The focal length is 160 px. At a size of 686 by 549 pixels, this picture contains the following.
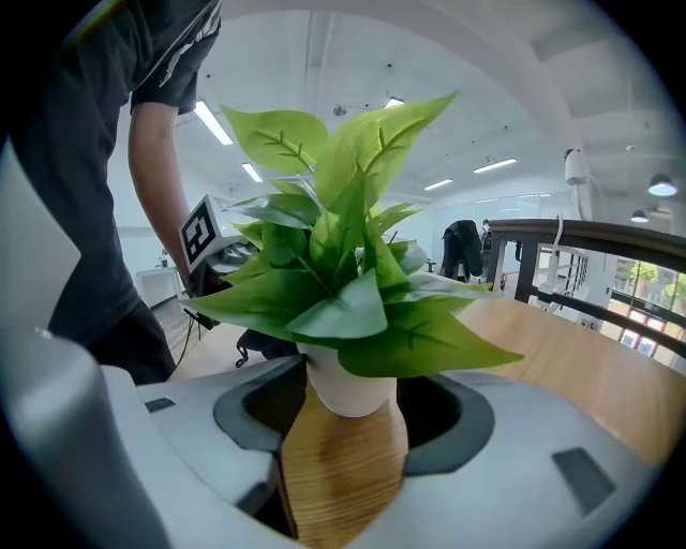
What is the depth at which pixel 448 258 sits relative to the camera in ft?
5.518

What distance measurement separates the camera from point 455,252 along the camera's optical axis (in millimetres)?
1627

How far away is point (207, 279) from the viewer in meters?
0.149

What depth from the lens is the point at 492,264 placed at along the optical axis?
0.535 metres

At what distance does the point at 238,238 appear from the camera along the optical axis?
174 millimetres

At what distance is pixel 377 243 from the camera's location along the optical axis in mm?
96

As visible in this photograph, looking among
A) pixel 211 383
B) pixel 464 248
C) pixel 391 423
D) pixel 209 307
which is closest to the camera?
pixel 211 383

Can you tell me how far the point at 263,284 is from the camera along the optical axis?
0.095 metres

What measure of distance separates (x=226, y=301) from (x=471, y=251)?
82.36 inches

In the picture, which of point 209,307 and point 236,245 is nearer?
point 209,307

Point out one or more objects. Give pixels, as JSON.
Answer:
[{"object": "dark railing", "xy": [600, 236]}, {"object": "white pot", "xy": [347, 390]}]

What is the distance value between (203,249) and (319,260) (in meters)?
0.151

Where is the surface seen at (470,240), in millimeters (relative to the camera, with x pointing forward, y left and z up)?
(1493, -1372, 388)

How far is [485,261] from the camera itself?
5.436 ft

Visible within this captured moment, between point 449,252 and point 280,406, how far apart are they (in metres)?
2.022

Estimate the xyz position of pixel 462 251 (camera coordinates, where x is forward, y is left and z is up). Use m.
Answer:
(1.588, -1.335, 0.280)

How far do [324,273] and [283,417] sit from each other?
9.3cm

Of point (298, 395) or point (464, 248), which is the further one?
point (464, 248)
